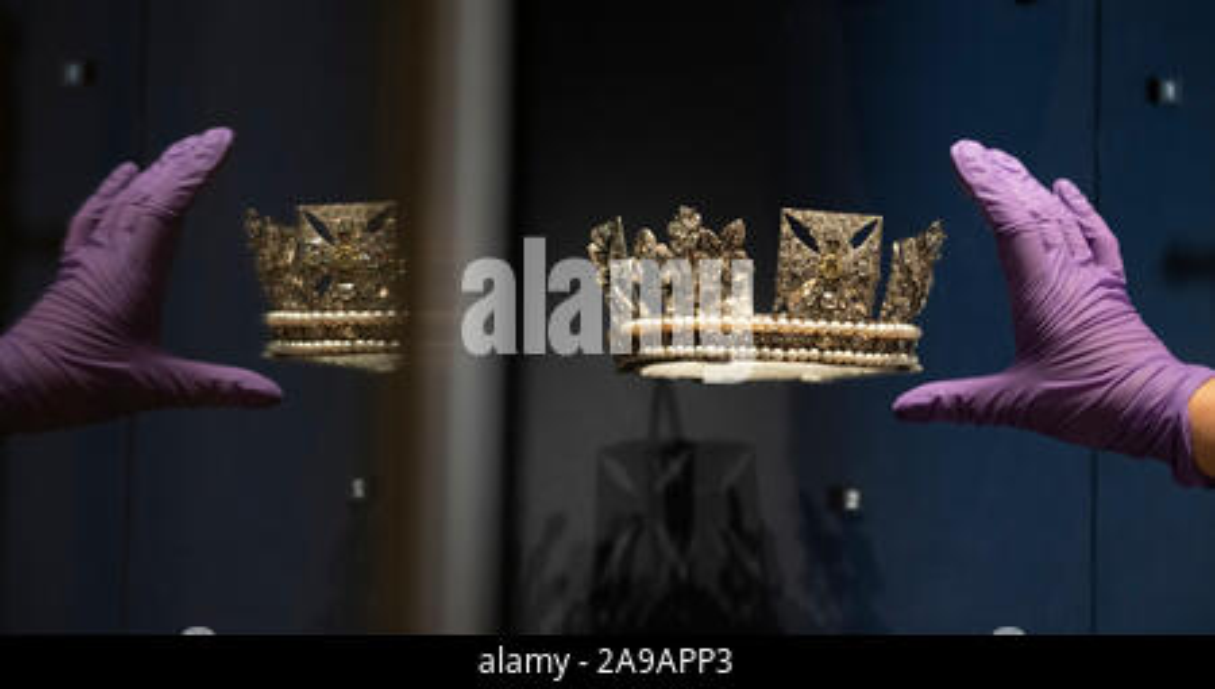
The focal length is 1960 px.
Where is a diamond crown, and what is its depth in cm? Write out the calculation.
Pixel: (800, 290)
Edge pixels: (600, 285), (927, 295)
Span in the image = √((927 − 600)² + (295 − 285)²) = 327 px
True span ≈ 18.0 cm
Distance from the camera = focal length × true span ÷ span in the image = 1960 × 18.0 ÷ 327 = 107.9 cm
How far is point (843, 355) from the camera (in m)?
1.07
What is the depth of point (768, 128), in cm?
110.2
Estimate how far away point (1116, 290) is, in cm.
101.8
